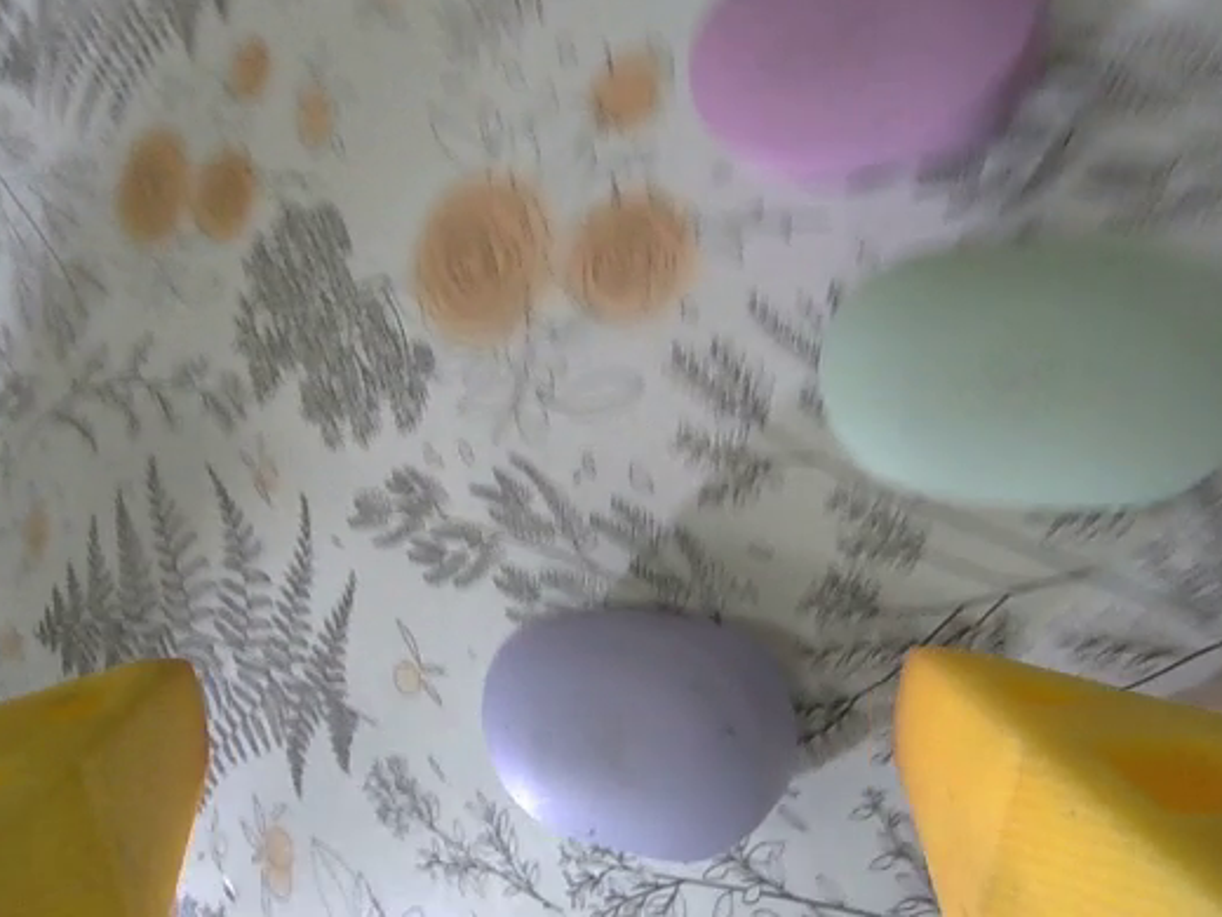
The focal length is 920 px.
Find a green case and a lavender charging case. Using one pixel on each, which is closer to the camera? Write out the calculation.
Green case: at (1037, 372), depth ≈ 13.3 cm
Lavender charging case: at (645, 730), depth ≈ 16.0 cm
Comparison: 13.3 < 16.0
Closer: green case
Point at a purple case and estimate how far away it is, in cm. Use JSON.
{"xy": [870, 43], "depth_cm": 15.1}
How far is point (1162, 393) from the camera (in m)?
0.125
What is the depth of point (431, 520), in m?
0.226
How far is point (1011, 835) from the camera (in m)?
0.073
